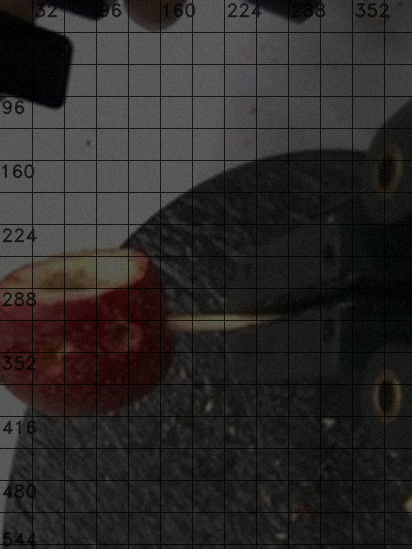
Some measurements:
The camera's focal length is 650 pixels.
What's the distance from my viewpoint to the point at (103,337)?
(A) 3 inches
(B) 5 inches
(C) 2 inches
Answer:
A
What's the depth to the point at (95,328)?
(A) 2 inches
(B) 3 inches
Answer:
B
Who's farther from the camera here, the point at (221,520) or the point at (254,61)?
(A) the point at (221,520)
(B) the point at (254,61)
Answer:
B
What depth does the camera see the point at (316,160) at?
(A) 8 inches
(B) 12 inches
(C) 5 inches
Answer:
A
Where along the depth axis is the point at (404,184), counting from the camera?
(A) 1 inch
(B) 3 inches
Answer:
B
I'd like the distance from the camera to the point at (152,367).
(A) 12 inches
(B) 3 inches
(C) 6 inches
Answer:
B
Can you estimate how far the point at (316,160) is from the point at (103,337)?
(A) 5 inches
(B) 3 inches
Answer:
A
